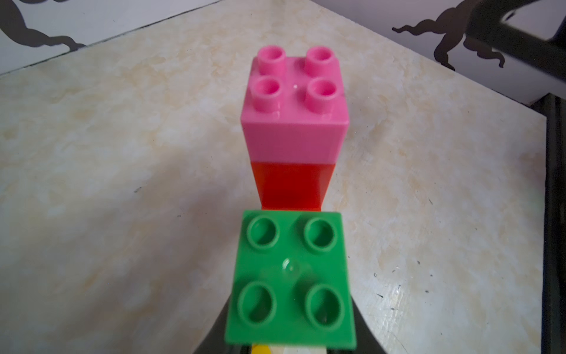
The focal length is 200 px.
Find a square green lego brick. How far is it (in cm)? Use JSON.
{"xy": [289, 300], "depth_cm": 5.3}
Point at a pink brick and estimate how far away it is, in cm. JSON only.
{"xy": [295, 121], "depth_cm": 5.8}
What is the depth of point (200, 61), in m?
0.349
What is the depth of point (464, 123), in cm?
34.6
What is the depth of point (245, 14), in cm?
45.0
